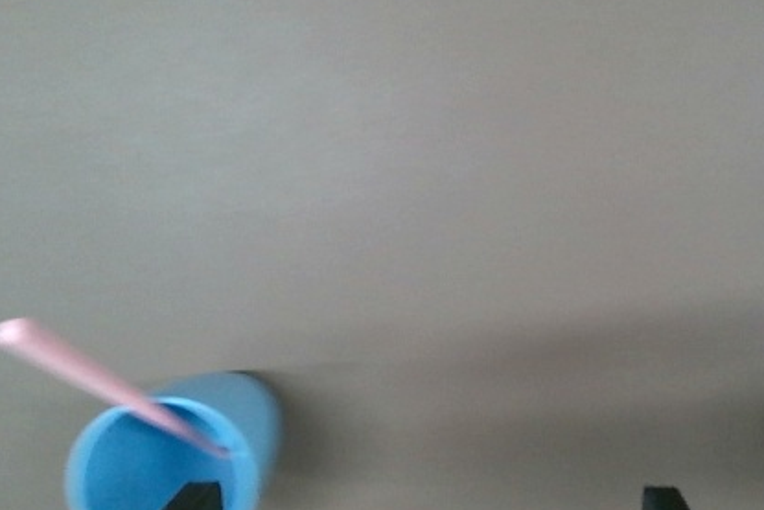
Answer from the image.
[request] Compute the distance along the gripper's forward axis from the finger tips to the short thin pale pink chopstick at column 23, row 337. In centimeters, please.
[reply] approximately 9.7 cm
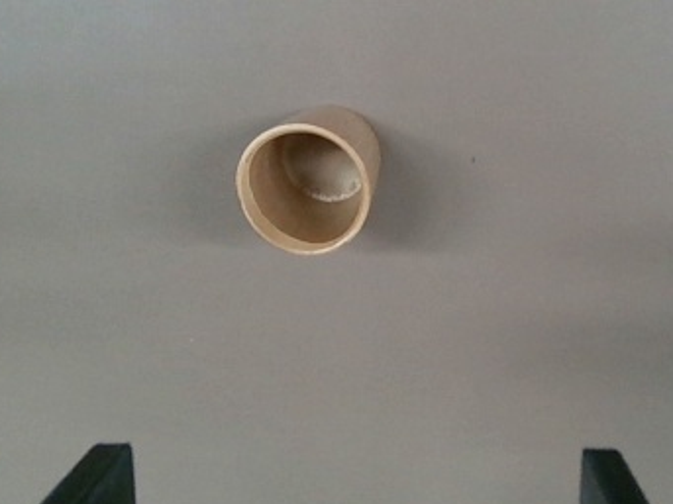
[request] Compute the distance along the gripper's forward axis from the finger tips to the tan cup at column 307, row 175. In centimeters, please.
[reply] approximately 40.8 cm
